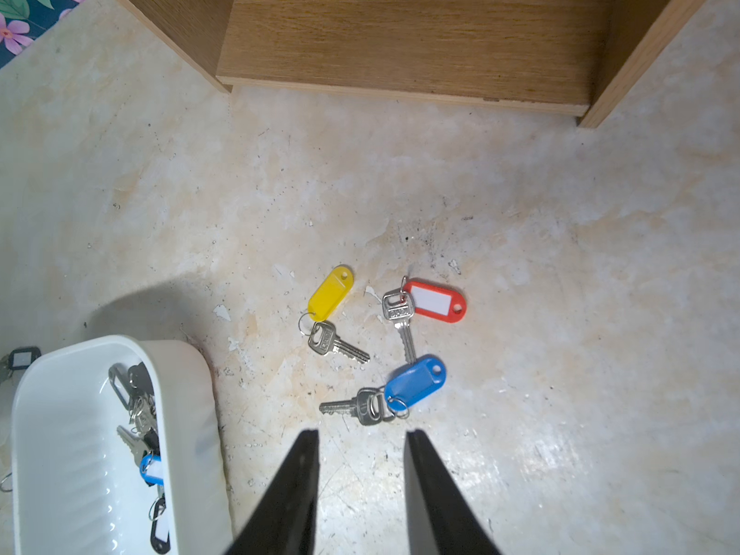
Is the yellow-tagged key aligned with the gripper's forward direction to within 2 cm? no
Judging by the camera view, is the blue-tagged key seen at (423, 378) farther away than 6 cm from the gripper's fingertips, straight-line? yes
would sliding the gripper to the right take it further from the red-tagged key seen at (439, 301)? no
